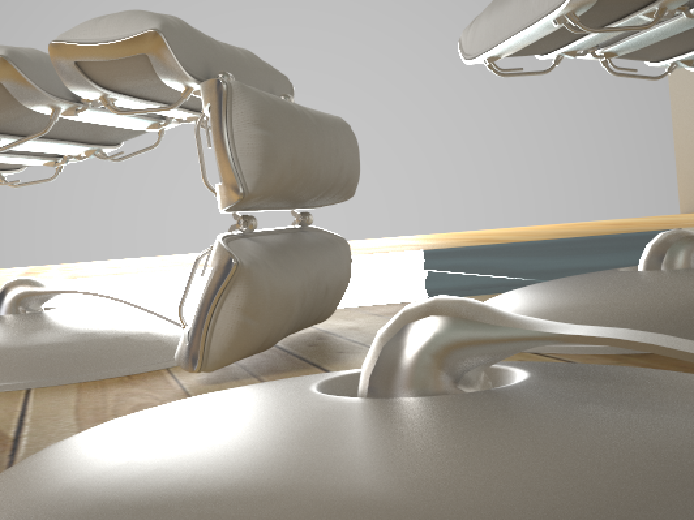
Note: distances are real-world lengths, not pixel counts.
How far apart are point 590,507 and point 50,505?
0.23 meters

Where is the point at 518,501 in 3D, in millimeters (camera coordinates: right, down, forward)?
(63, 88, 438)

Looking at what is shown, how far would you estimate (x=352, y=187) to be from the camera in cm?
158

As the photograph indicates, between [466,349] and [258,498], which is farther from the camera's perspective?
[466,349]

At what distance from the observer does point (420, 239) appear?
6299mm

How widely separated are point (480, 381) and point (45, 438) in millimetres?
426

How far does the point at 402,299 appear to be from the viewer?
6.83ft

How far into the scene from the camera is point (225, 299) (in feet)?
3.70

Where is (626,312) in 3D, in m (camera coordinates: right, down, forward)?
(0.29, 0.05, 1.21)

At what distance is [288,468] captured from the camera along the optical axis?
0.48m

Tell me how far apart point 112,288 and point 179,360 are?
2.17 m

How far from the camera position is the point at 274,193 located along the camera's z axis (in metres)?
1.19

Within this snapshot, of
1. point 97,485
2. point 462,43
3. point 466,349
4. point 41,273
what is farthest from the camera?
point 41,273

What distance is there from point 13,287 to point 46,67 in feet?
1.07

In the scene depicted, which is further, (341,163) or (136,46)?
(341,163)

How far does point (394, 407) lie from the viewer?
0.55 metres

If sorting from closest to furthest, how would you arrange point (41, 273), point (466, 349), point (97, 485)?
point (97, 485), point (466, 349), point (41, 273)

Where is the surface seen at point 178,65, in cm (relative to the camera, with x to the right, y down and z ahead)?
(-17, -20, 115)

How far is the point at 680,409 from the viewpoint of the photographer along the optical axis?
0.54 meters

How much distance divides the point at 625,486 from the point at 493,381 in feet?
0.64

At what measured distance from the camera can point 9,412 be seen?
1056mm

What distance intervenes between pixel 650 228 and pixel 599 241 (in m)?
1.14

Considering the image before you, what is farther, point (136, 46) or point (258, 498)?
point (136, 46)
